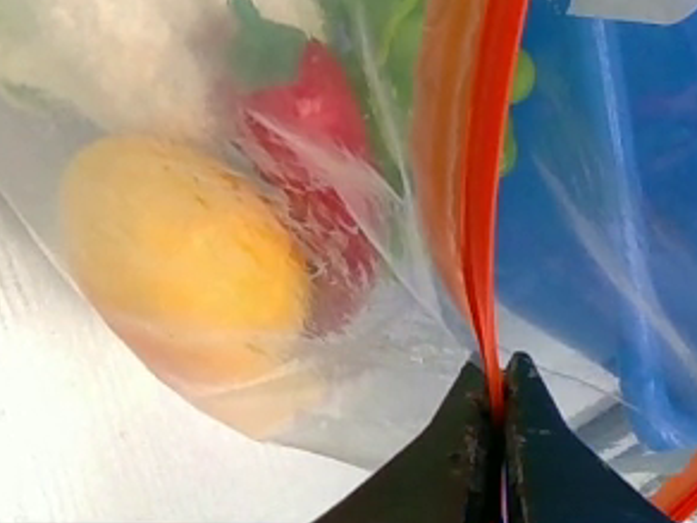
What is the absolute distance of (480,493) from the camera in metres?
0.09

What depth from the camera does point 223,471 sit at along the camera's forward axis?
1.228 feet

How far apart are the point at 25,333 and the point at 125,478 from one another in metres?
0.07

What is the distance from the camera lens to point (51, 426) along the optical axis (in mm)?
337

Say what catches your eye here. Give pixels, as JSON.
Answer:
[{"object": "zipper", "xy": [457, 158]}]

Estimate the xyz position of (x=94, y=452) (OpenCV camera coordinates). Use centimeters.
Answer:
(-8.9, 6.7, 34.6)

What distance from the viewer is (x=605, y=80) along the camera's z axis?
0.963 ft

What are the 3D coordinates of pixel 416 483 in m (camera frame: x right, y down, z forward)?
(0.007, 0.022, 0.092)

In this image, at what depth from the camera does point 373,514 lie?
3.34 inches

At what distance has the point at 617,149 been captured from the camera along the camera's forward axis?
303mm

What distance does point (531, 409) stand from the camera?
4.52 inches

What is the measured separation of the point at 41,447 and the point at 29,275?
61mm

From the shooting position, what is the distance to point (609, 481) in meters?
0.09
